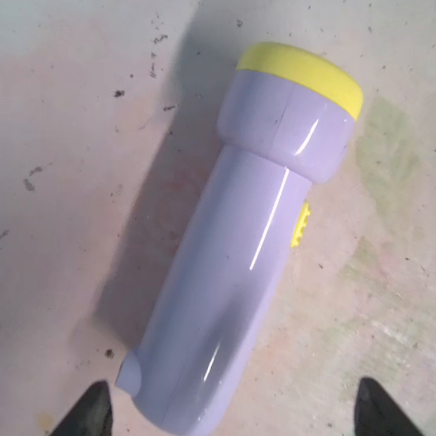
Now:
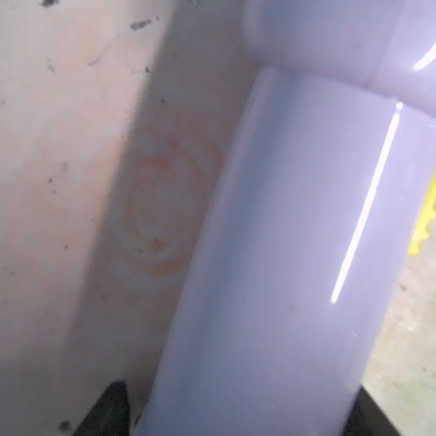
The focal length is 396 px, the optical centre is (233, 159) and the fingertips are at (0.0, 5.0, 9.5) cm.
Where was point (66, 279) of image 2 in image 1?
[116, 255]
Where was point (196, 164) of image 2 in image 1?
[197, 187]
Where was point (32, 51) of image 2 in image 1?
[107, 121]
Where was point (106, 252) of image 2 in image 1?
[142, 239]
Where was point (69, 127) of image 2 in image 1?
[125, 164]
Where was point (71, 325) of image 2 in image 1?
[116, 284]
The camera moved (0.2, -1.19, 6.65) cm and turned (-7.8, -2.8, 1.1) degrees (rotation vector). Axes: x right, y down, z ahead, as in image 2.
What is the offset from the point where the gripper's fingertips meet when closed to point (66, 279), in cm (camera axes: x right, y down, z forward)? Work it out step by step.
In image 1: (116, 255)
Lens distortion: small
With the camera's turn undone = (116, 255) rotated by (7.8, 2.8, -1.1) degrees = (141, 201)
Shift in y = 201 - 279 = -78 px
Pixels from centre = 201 - 159 = 42 px
Depth = (focal length * move down - pixels from centre * move ahead) / shift = (396 * (-1.19) - 42 * 6.65) / (-78) = (-471.24 - 279.3) / (-78) = -750.54 / (-78) = 9.6 cm
Right of the camera ~ -4.0 cm
Down from the camera ~ 2.7 cm
From the fingertips = (right, down, depth) - fingertips = (-4.0, 2.7, 9.6) - (0.0, 5.0, 9.5) = (-4.0, -2.3, 0.1) cm
Between the fingers? no
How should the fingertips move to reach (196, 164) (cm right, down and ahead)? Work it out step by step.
In image 1: (197, 187)
Lens distortion: small, but non-square pixels can throw off triangulation
Depth by eye ~ 9.2 cm
Right of the camera = (x - centre x) * depth / focal length = (196 - 233) * 9.2 / 396 = -0.9 cm
Down from the camera = (y - centre y) * depth / focal length = (164 - 159) * 9.2 / 396 = 0.1 cm
From the fingertips = (right, down, depth) - fingertips = (-0.9, 0.1, 9.2) - (0.0, 5.0, 9.5) = (-0.9, -4.9, -0.3) cm
Between the fingers? no
